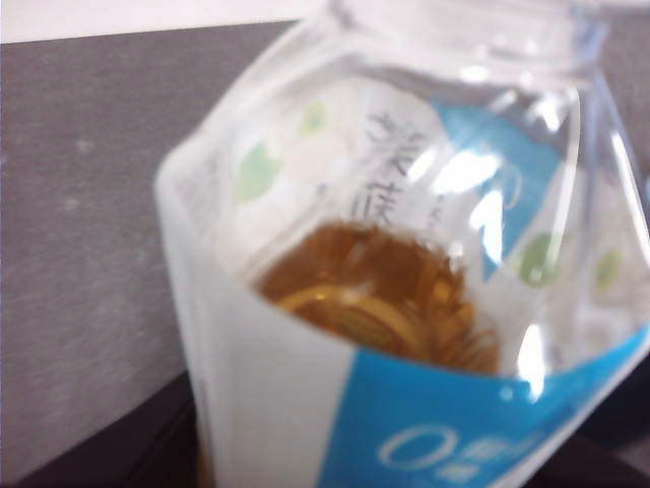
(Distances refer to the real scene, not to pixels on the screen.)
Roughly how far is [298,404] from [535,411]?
14.6 cm

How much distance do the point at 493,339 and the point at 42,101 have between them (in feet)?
1.503

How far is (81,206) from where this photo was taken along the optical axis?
365 millimetres

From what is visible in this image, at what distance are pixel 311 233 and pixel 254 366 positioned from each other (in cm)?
13.5

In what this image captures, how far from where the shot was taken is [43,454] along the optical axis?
0.823 ft

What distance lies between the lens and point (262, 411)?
0.070m

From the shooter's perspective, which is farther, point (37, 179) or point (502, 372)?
point (37, 179)

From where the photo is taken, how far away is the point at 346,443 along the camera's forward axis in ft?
0.208

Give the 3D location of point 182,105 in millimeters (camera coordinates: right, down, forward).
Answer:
(-151, -141, 466)

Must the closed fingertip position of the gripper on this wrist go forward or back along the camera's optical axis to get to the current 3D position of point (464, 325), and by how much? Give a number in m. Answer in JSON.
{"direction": "forward", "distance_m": 0.081}

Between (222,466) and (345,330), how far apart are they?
100 mm

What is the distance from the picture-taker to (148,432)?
0.264 ft

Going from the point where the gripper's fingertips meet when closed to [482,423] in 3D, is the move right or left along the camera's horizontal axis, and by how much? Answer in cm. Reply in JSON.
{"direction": "right", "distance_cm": 2.7}

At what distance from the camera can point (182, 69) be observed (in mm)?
507

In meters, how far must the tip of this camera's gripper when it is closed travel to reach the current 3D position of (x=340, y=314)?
0.062

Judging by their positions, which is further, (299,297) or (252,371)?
(299,297)

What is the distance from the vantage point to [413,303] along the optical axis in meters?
0.198

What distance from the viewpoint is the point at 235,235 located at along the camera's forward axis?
0.249 meters

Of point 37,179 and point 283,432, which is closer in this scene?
point 283,432

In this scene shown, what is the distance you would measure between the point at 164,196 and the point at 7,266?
12.5 cm

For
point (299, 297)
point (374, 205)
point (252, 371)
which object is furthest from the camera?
point (374, 205)

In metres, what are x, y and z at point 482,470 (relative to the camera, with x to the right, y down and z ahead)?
(0.027, 0.040, 0.083)

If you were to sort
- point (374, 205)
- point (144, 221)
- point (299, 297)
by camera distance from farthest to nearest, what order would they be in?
point (144, 221) → point (374, 205) → point (299, 297)

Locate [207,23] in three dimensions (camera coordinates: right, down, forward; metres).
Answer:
(-0.152, -0.269, 0.563)

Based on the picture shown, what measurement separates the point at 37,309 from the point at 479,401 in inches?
12.13

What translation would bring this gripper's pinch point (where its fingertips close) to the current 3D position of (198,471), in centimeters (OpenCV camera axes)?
(-2.8, 1.5, -3.1)

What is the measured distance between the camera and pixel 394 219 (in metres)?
0.296
